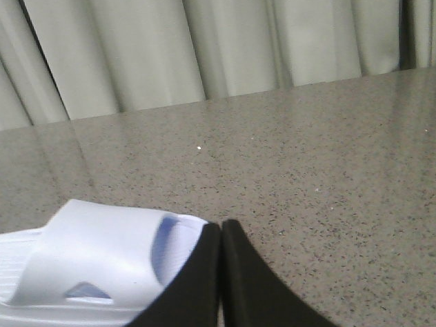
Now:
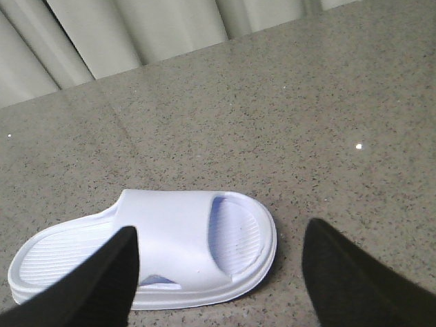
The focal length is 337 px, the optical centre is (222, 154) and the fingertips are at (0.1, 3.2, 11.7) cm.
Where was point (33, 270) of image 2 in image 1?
out of view
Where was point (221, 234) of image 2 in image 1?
[168, 256]
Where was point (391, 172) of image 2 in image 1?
[346, 212]
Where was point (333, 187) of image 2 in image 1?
[289, 223]
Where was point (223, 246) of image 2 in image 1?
[169, 268]
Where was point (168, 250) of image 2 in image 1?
[106, 257]
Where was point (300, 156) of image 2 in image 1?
[260, 194]
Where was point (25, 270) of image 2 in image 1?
out of view
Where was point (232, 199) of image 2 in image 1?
[185, 222]
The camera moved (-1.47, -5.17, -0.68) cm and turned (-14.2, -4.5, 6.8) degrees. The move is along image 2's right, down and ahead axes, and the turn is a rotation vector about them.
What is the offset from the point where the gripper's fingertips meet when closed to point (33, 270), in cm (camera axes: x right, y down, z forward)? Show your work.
In image 1: out of view, so can't triangulate
Depth by eye ≈ 30.2 cm
Right of the camera ≈ -16.7 cm
Down from the camera ≈ 10.3 cm
Offset = (right, down, depth) − fingertips = (-16.7, 10.3, 30.2) − (0.1, 3.2, 11.7) = (-16.8, 7.1, 18.5) cm
Is that point where the fingertips would close? no
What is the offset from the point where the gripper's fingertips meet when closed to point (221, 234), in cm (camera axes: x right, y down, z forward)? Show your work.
In image 1: (168, 256)
Lens distortion: small
With the camera's turn undone = (168, 256) rotated by (14.2, 4.5, -6.8) degrees = (204, 173)
Parallax in y = 173 − 234 = -61 px
Pixels from centre = 173 − 154 = 19 px
Depth = (focal length × move down − pixels from centre × move ahead) ÷ parallax = (337 × (-5.17) − 19 × (-0.68)) ÷ (-61) = (-1742.29 − (-12.92)) ÷ (-61) = -1729.37 ÷ (-61) = 28.4 cm
Right of the camera = (x − centre x) × depth ÷ focal length = (221 − 222) × 28.4 ÷ 337 = -0.1 cm
Down from the camera = (y − centre y) × depth ÷ focal length = (234 − 154) × 28.4 ÷ 337 = 6.7 cm
Offset = (right, down, depth) − fingertips = (-0.1, 6.7, 28.4) − (0.1, 3.2, 11.7) = (-0.2, 3.5, 16.7) cm
Is that point where the fingertips would close? no
